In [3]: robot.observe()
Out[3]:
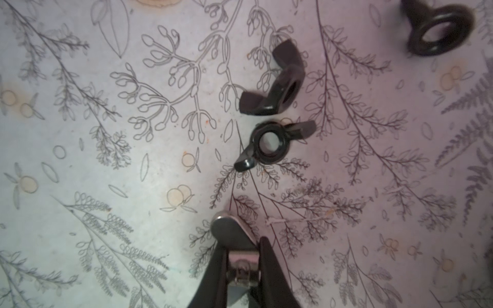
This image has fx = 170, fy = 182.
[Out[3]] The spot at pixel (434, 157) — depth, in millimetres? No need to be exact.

101

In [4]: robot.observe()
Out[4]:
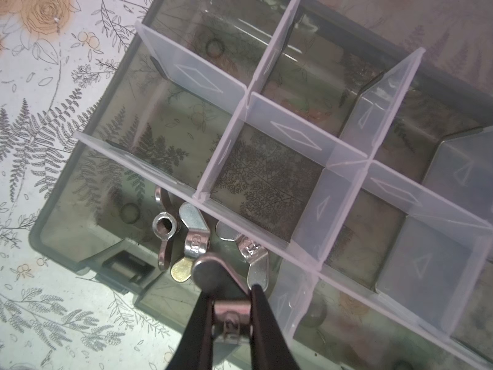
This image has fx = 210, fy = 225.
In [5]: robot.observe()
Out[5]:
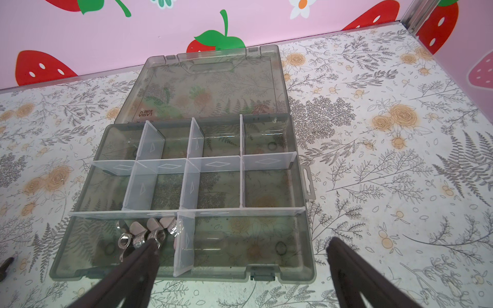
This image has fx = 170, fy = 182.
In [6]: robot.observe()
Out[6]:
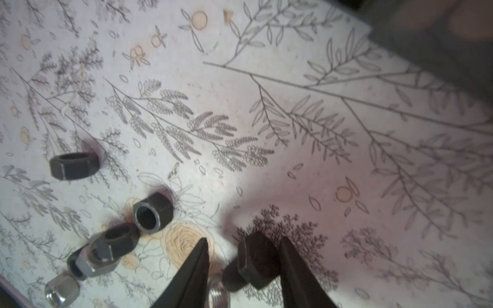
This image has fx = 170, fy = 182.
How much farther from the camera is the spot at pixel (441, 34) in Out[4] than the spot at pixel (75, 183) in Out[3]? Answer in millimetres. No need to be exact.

91

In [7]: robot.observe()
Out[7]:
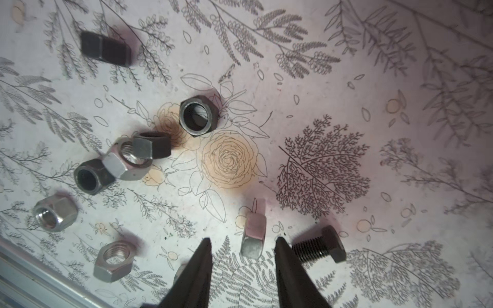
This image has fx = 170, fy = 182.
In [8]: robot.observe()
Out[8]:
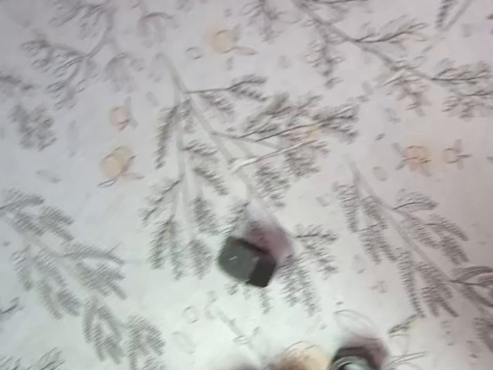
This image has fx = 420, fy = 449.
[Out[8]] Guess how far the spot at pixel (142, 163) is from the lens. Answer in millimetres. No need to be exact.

208

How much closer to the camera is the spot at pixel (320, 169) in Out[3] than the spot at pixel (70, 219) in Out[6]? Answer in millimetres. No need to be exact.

47

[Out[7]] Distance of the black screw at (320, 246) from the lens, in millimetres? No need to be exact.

109

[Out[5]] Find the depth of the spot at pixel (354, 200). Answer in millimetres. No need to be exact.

245

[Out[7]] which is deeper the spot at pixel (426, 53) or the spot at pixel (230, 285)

spot at pixel (230, 285)

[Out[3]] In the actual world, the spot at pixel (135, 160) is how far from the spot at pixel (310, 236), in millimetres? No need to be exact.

106

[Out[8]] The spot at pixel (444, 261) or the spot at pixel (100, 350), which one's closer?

spot at pixel (444, 261)

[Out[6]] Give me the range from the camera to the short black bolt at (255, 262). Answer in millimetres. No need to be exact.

88

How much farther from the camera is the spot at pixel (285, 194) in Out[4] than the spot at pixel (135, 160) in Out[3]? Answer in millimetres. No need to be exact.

78

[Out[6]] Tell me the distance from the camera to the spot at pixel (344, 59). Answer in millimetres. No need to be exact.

74

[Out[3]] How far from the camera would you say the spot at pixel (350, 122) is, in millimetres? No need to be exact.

96

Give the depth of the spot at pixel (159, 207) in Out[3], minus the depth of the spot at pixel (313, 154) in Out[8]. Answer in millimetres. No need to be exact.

-89

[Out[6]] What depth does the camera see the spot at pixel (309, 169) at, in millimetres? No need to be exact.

86

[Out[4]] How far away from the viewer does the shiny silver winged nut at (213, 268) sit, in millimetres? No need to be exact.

90

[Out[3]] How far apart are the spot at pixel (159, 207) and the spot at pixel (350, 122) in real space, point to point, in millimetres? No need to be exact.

114

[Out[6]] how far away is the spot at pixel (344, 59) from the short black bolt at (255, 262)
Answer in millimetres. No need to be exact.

99

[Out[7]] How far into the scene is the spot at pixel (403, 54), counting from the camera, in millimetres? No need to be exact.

91

